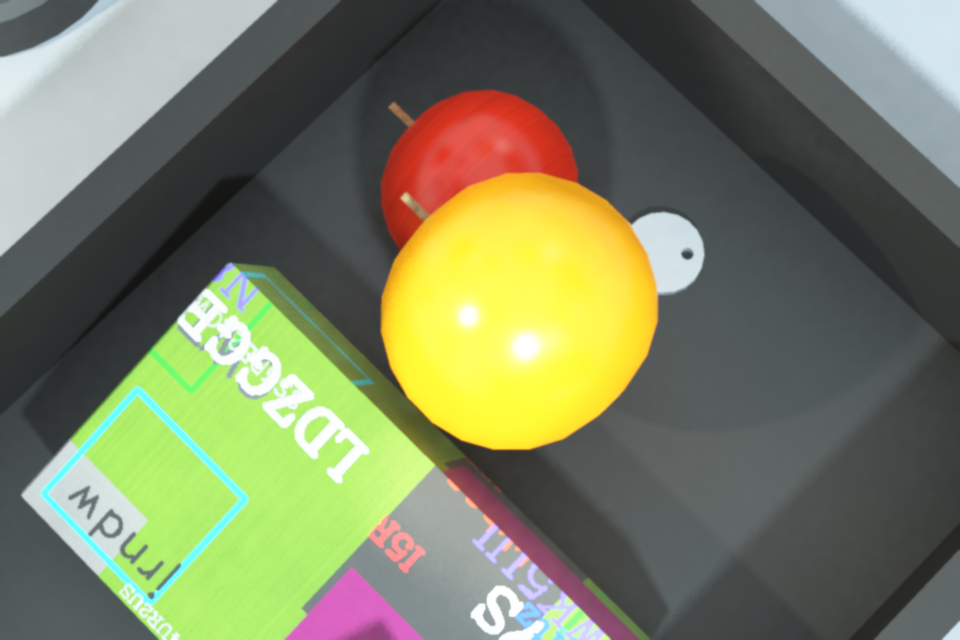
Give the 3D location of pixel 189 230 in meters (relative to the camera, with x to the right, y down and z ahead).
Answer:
(-0.091, -0.028, 0.672)

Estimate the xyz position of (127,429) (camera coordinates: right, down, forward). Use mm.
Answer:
(-101, 31, 614)

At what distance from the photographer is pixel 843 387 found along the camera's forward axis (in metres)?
0.667

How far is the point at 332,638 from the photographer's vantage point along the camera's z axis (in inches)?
23.65

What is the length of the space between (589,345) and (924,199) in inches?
4.53

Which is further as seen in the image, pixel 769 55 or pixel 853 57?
pixel 853 57

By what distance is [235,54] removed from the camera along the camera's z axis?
616 mm

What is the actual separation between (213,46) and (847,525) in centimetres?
25.4

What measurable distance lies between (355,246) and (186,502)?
110 mm

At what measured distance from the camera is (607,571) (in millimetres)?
654

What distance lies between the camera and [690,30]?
0.638 m

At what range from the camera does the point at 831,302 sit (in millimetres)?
673

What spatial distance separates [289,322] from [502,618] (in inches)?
4.03

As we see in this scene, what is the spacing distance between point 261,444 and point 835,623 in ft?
0.608

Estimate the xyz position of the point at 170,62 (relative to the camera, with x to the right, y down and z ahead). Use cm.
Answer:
(-10.1, -8.4, 69.4)

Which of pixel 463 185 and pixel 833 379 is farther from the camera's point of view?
pixel 833 379

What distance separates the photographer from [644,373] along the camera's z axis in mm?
668

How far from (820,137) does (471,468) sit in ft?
0.460

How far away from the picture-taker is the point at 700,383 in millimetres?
667

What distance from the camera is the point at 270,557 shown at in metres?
0.605
